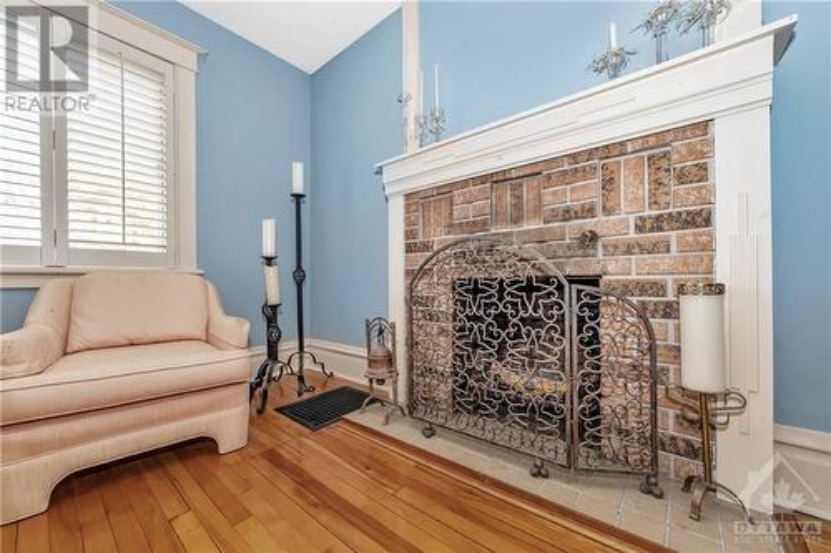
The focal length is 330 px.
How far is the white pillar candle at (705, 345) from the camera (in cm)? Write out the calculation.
Edges: (701, 283), (703, 393)
Real size: about 31.9 cm
Size in the image = sqrt((703 - 701)^2 + (393 - 283)^2) = 110 px
Depth = focal length * real size / size in the image = 330 * 31.9 / 110 = 95.7 cm
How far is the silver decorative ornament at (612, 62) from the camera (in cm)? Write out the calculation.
Edges: (621, 45), (600, 75)
Real size: about 14.7 cm
Size in the image = sqrt((621 - 600)^2 + (75 - 45)^2) = 37 px
Depth = focal length * real size / size in the image = 330 * 14.7 / 37 = 131.1 cm
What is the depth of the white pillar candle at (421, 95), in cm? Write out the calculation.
Edges: (421, 70), (421, 116)
Real size: about 29.0 cm
Size in the image = 116 - 70 = 46 px
Depth = focal length * real size / size in the image = 330 * 29.0 / 46 = 208.0 cm
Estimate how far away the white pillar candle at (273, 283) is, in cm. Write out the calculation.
Edges: (271, 266), (273, 305)
Real size: about 24.5 cm
Size in the image = sqrt((273 - 271)^2 + (305 - 266)^2) = 39 px
Depth = focal length * real size / size in the image = 330 * 24.5 / 39 = 207.3 cm
